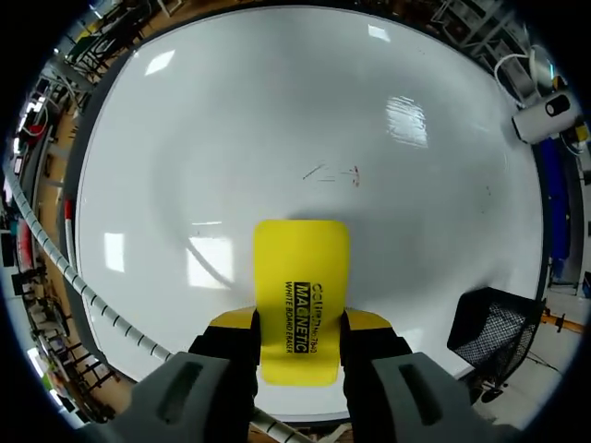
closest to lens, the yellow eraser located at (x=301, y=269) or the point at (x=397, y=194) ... The yellow eraser located at (x=301, y=269).
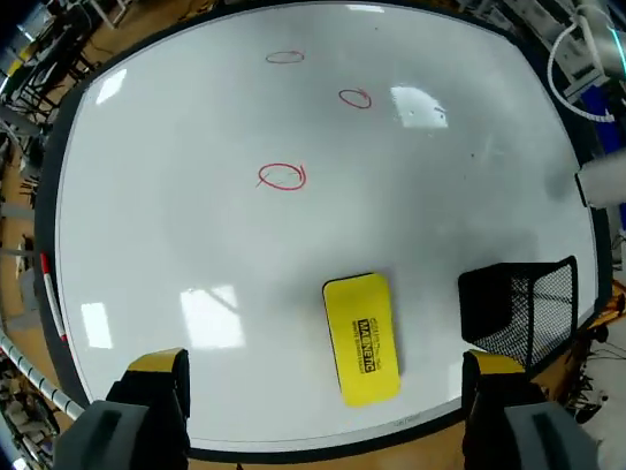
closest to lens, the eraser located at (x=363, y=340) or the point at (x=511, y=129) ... The eraser located at (x=363, y=340).
